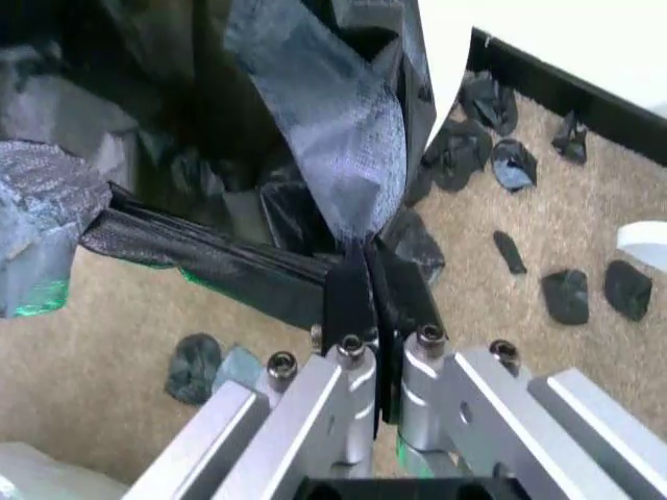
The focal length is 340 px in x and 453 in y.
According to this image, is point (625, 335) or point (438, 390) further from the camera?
point (625, 335)

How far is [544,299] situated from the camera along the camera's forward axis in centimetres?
44.0

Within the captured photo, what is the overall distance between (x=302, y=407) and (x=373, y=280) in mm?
54

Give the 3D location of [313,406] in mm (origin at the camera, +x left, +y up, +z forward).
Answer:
(3, -23, 69)

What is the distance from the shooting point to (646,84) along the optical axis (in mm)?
438

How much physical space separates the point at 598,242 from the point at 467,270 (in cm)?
19.2

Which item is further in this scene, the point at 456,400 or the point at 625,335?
the point at 625,335

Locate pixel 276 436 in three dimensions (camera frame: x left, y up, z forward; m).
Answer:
(0.010, -0.026, 0.063)

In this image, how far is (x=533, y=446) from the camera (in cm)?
5.8

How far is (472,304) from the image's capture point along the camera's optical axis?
43.4 cm

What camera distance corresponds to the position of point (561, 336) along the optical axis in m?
0.43

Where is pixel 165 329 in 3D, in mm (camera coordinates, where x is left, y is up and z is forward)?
(194, -68, 403)

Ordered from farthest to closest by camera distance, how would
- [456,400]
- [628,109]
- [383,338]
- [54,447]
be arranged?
1. [628,109]
2. [54,447]
3. [383,338]
4. [456,400]

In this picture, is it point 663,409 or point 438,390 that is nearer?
point 438,390

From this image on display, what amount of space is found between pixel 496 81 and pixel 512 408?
1.812 ft

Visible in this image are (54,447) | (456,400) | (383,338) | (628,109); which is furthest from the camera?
(628,109)

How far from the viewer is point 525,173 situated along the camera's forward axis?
0.48 metres

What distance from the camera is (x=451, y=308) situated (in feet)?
1.42

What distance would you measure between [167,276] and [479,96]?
1.588ft

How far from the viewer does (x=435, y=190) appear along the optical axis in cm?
48.1

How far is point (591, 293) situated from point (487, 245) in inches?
5.60

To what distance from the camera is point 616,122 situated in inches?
19.07

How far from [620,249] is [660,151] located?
0.13 m
